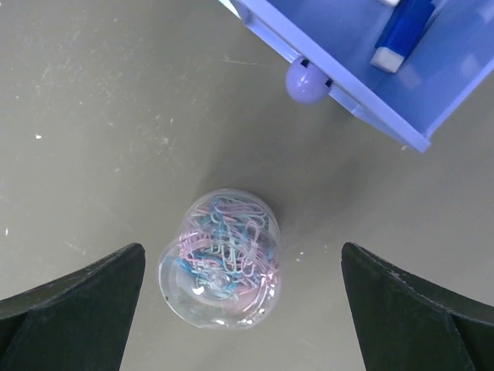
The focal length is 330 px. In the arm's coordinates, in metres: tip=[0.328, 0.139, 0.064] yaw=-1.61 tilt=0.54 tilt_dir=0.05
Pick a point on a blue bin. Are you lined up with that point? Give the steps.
Blue bin: at (471, 34)
Spot straight below the gripper: (242, 249)
Gap right in the picture ≈ 0.081 m
Gap up in the picture ≈ 0.088 m
Picture right, in the arm's axes = (cos(yaw), sin(yaw)) = (cos(-1.61), sin(-1.61)) = (-0.039, -0.999)
Picture up, in the arm's axes = (-sin(yaw), cos(yaw)) = (0.999, -0.039)
Move = gap right × picture right + gap up × picture up = 0.081 × (-0.039, -0.999) + 0.088 × (0.999, -0.039) = (0.085, -0.084) m
Goal = tip + move = (0.328, 0.139) + (0.085, -0.084) = (0.413, 0.055) m
Distance to move = √(0.085² + (-0.084)²) = 0.120 m
Lined up (within 0.02 m)? 0.120 ≥ 0.02, so no
